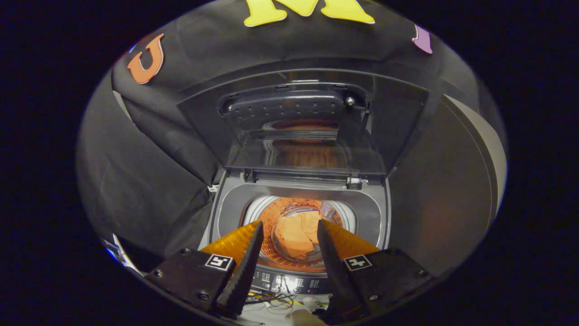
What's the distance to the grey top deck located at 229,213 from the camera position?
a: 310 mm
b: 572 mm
a

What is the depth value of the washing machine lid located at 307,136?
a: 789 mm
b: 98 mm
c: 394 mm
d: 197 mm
d

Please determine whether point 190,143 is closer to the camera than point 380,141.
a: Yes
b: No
b

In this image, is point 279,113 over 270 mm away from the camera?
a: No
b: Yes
a

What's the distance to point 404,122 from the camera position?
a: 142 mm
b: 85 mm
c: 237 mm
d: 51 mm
a

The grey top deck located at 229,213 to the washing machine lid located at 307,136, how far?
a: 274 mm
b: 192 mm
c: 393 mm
a

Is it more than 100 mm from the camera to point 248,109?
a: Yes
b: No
a

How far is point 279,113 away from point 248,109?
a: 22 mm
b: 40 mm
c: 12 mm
b

